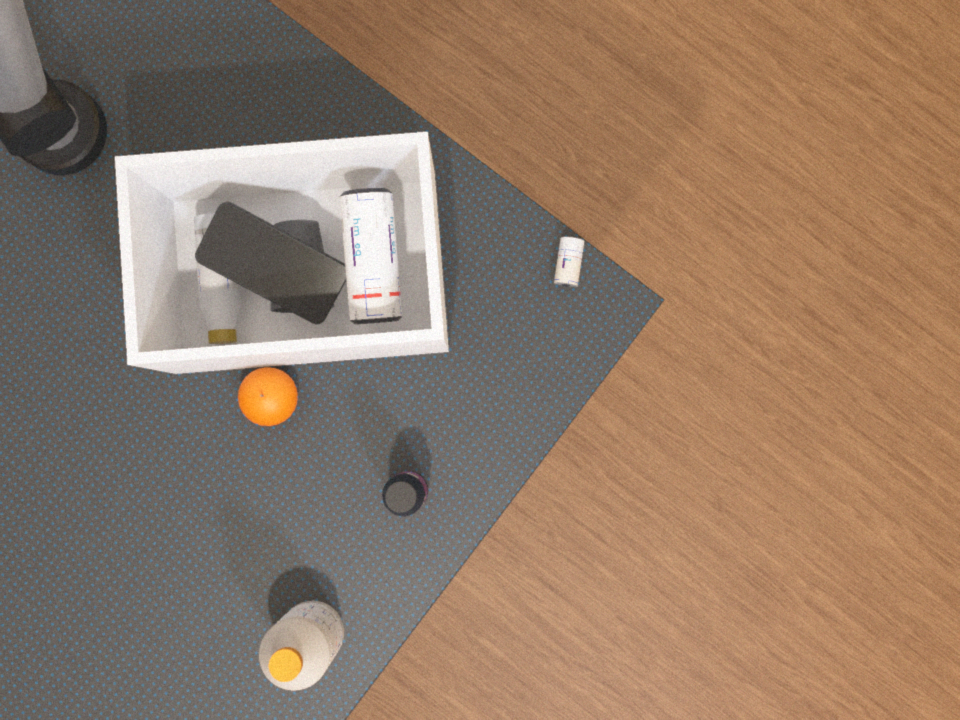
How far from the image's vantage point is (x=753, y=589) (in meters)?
2.13

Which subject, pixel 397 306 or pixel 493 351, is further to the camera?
pixel 493 351

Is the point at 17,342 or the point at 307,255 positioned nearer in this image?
the point at 307,255

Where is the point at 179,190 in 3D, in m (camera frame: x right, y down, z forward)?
(-0.318, -0.179, 1.203)

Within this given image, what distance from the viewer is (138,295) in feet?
3.59

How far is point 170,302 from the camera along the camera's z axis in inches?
47.56

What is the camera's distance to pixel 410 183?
1256mm

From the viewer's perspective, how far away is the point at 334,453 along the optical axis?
4.070 ft

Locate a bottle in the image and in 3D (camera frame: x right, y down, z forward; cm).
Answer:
(301,645), at (-17.0, 27.1, 108.1)

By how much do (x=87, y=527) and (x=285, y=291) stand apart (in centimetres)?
34.6

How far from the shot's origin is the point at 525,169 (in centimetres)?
217.8

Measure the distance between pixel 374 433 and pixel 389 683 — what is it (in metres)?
1.02

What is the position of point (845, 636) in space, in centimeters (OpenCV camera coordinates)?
(68.2, 51.6, 212.2)

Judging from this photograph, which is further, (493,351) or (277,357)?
(493,351)

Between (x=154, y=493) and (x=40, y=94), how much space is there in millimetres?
431

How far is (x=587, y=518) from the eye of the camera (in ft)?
7.01

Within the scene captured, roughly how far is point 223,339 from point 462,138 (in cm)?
108.0

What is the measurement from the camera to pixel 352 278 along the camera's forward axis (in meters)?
1.14
